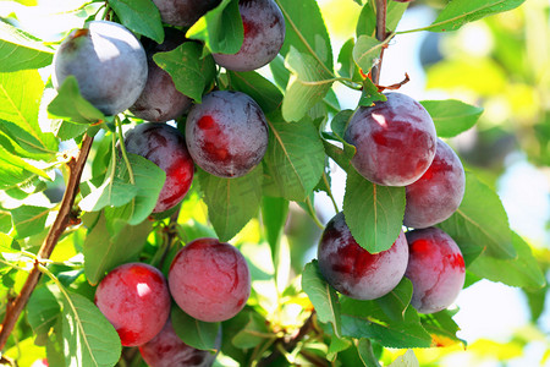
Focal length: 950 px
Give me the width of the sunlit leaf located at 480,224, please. 1.4 in.
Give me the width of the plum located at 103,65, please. 1.6 in.
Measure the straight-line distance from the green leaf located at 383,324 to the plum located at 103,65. 8.4 in.
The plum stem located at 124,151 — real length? 1.4 in.
